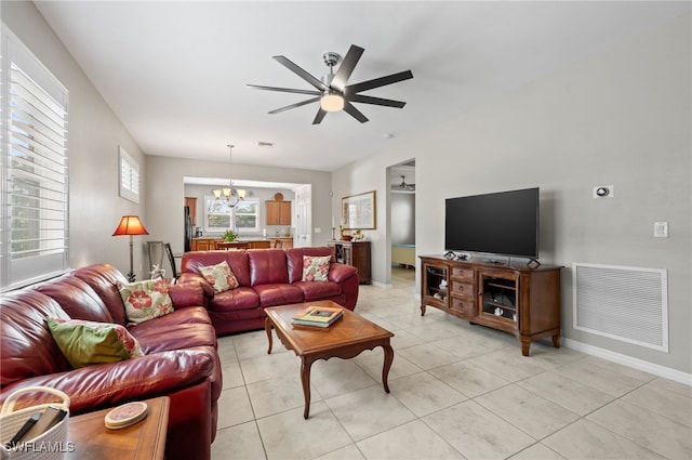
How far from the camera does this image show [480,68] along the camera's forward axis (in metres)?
2.93

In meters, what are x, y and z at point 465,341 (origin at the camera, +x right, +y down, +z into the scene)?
(1.25, 1.16, 3.15)

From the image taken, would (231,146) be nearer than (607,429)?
No

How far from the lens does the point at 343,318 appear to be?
246cm

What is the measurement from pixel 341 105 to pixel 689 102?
2.65 meters

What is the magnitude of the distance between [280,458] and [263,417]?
384 millimetres

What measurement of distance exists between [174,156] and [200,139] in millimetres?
1642

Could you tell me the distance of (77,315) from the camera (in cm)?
175

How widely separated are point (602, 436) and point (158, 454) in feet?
7.35

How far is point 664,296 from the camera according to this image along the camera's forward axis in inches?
92.7

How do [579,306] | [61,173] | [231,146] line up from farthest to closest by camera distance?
[231,146]
[579,306]
[61,173]

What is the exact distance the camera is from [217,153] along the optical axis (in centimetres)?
601

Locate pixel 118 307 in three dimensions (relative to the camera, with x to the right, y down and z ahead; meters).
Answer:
(-1.75, 0.60, 2.32)

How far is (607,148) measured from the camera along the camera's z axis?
2.68 meters

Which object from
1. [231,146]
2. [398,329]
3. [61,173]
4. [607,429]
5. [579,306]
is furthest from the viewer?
[231,146]

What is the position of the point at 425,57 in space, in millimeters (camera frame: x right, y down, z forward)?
(718, -1554, 2723)

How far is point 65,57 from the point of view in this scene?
2.55m

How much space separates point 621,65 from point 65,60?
4732 millimetres

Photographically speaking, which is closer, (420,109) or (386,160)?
(420,109)

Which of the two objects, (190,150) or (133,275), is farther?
(190,150)

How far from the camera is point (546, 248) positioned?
3137 mm

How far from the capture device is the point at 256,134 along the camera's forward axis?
487 cm

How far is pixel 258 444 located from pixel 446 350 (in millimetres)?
1916
